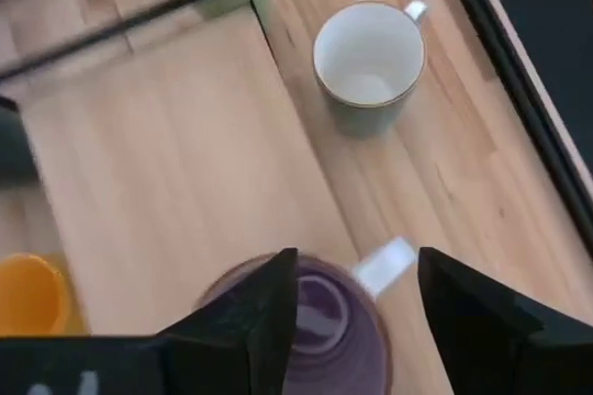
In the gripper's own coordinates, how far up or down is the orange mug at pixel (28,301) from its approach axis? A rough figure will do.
For the arm to point straight at the orange mug at pixel (28,301), its up/down shift in gripper coordinates is 16 centimetres down.

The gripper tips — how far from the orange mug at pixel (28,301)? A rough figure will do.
The fingertips are 40 centimetres from the orange mug at pixel (28,301).

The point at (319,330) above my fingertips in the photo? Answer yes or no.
No.

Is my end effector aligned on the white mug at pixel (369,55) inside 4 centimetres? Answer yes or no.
No

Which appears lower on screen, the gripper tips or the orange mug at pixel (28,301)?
The orange mug at pixel (28,301) is lower in the 2D image.

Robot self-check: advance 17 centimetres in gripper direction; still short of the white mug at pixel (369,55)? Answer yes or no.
Yes

